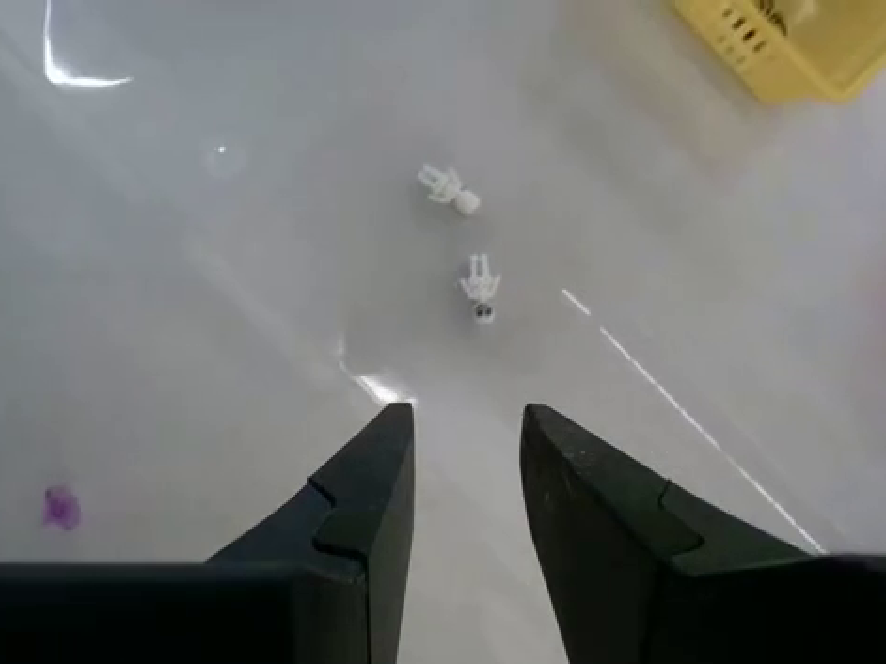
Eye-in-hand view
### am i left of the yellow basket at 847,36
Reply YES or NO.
YES

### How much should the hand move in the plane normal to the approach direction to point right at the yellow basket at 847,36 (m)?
0.196 to the right; 0.089 up

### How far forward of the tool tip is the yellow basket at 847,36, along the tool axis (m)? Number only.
0.233

